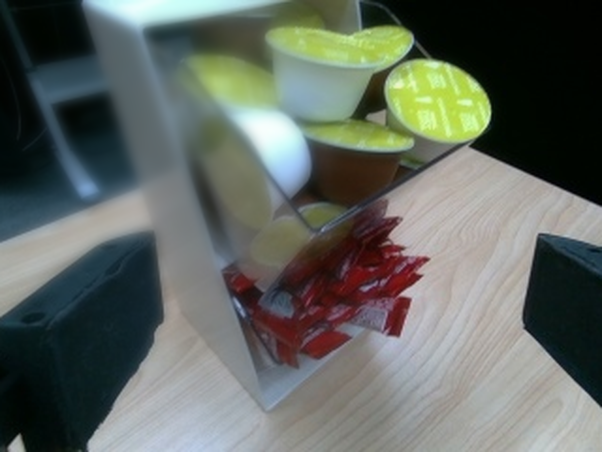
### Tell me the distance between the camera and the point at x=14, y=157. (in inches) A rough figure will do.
56

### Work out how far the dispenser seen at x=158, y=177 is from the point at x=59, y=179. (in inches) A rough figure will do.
65

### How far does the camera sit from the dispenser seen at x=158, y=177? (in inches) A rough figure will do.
9

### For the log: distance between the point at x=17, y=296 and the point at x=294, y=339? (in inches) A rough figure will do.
12

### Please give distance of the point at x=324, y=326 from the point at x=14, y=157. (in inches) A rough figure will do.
62

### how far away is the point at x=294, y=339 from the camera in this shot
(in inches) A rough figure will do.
9

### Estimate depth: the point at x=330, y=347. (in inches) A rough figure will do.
9

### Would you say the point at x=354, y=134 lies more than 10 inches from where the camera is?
no

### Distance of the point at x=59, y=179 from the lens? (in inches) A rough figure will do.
64

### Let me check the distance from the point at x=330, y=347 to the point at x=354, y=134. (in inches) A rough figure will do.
5

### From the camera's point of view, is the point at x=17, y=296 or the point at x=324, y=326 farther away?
point at x=17, y=296

